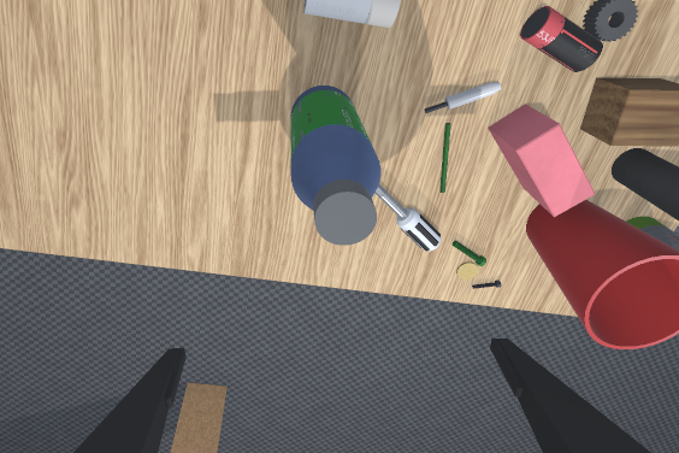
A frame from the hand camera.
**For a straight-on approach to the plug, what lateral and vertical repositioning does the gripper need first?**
121 mm to the right, 14 mm up

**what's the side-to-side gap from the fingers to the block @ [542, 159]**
167 mm to the right

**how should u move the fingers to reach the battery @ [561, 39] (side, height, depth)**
174 mm to the right, 59 mm up, 212 mm forward

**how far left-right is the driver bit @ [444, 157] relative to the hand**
113 mm to the right

